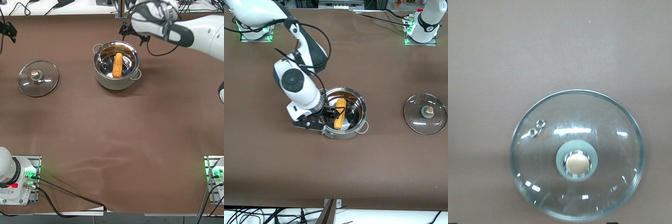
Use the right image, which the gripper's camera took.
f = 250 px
| the lid at (576, 162) - width | 0.240 meters |
| depth reading for the lid at (576, 162) | 0.408 meters |
